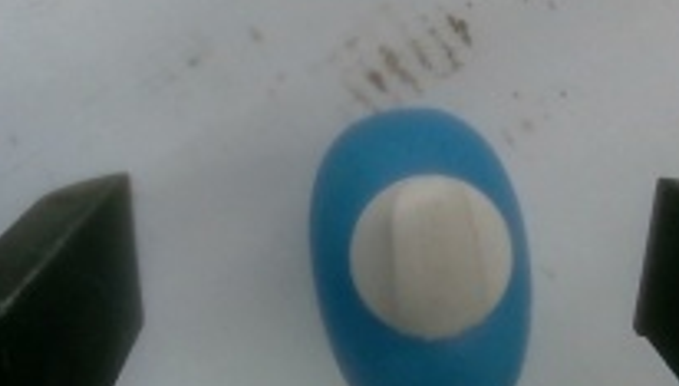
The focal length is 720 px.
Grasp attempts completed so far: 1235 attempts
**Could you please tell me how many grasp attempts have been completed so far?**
1235 attempts

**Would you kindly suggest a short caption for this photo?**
A close-up view between two gripper fingers

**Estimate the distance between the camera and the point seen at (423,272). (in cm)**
13.6

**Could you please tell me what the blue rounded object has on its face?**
A round, off-white knob-like piece

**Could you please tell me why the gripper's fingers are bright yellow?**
The gripper's fingers aren't yellow; they look black or very dark.

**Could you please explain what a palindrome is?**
A palindrome is a word or phrase that reads the same forwards and backwards, such as "level".

